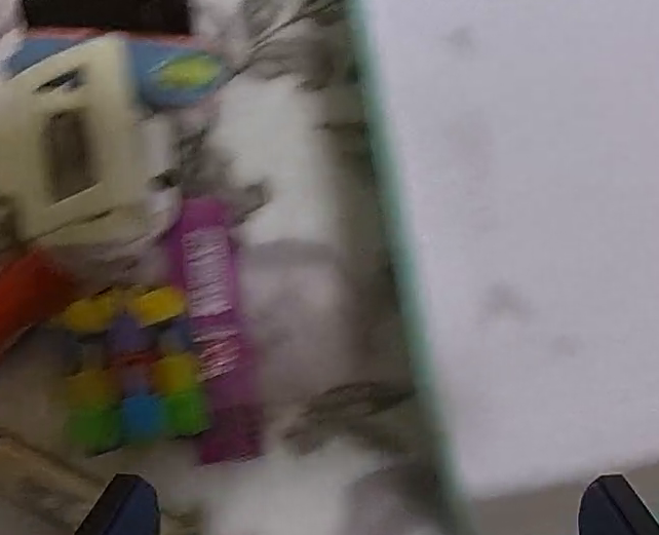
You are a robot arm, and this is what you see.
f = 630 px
Prompt: Distance from camera to the spot at pixel (x=275, y=284): does it exceed 0.5 m? Return a boolean.
Response: false

Prompt: What is the depth value of the spot at pixel (x=185, y=262)?
Response: 0.199 m

Prompt: If I'm looking through this camera, how far away is the spot at pixel (x=117, y=168)?
Response: 0.168 m

Prompt: So how far away from us is the spot at pixel (x=192, y=222) in this picture?
Response: 0.204 m

Prompt: Report the depth value at the spot at pixel (x=118, y=411).
Response: 0.189 m

Prompt: In this picture, how far from the camera is the spot at pixel (x=171, y=332)?
Response: 0.192 m

Prompt: What distance separates the spot at pixel (x=432, y=407) from the camera?
Response: 0.184 m

